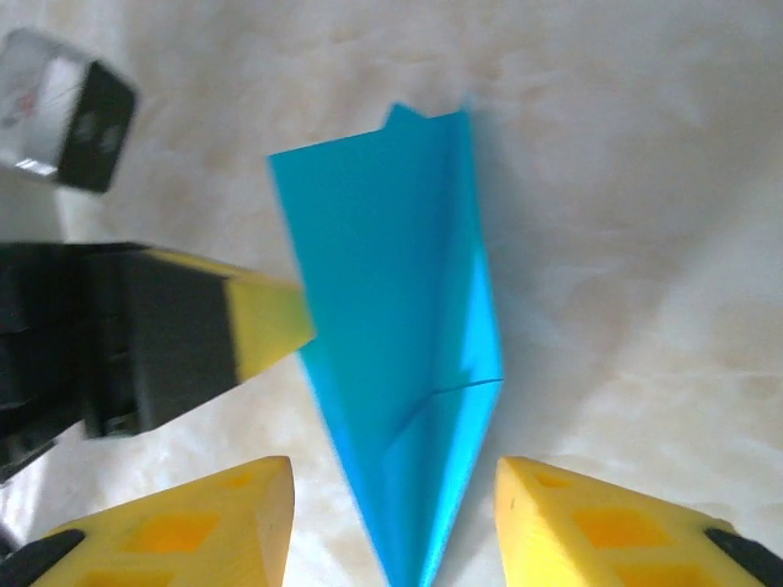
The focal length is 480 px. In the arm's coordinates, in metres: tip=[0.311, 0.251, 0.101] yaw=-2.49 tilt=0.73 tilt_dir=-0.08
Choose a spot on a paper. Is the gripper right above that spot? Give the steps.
Paper: at (382, 208)
Going straight down, the gripper lands at: (537, 400)
Error right in the image ≈ -0.042 m
Error up in the image ≈ 0.067 m
Image right, in the arm's axes = (cos(yaw), sin(yaw)) = (cos(-2.49), sin(-2.49)) = (-0.795, -0.606)
Image up, in the arm's axes = (-sin(yaw), cos(yaw)) = (0.606, -0.795)
Move = error right · image right + error up · image up = -0.042 · (-0.795, -0.606) + 0.067 · (0.606, -0.795) = (0.074, -0.028) m
Target = tip + move = (0.311, 0.251) + (0.074, -0.028) = (0.385, 0.223) m
Length of the move = √(0.074² + (-0.028)²) = 0.079 m
Lined up (within 0.02 m)? 0.079 ≥ 0.02, so no
